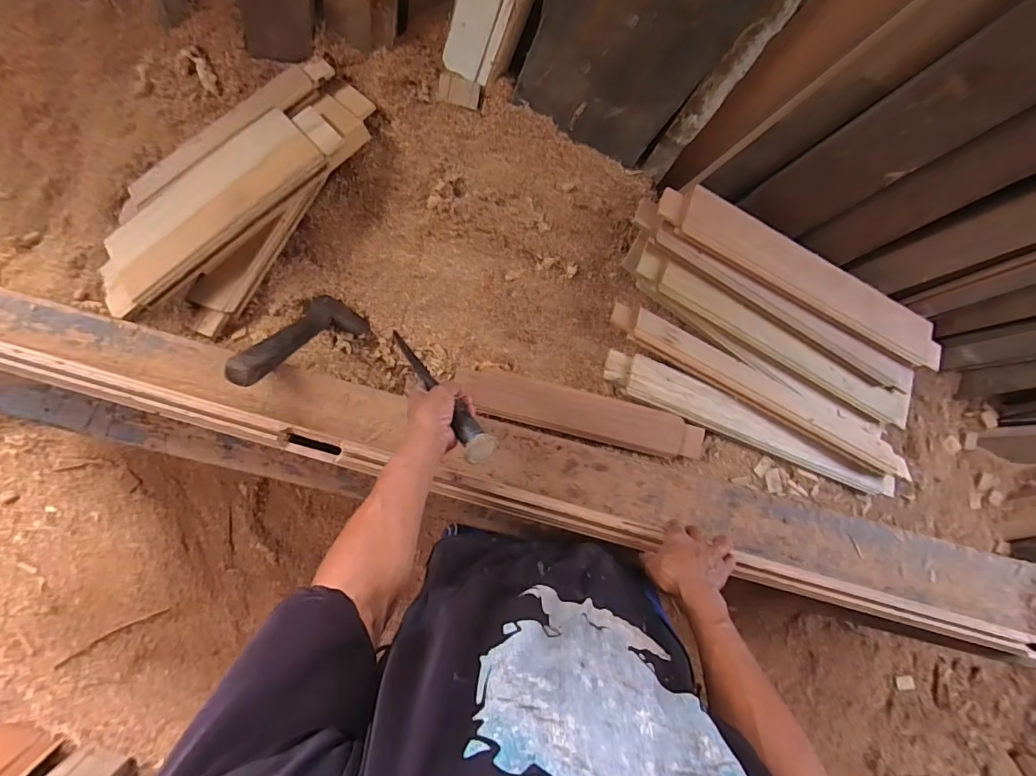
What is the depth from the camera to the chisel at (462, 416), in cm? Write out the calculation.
Edge pixels: (393, 336), (490, 456)
Actual span across the line of sight ≈ 22.7 cm
Span in pixels = √((490 − 393)² + (456 − 336)²) = 154 px
Focal length ≈ 470 px
Depth = focal length × actual span ÷ span in pixels = 470 × 22.7 ÷ 154 = 69.3 cm
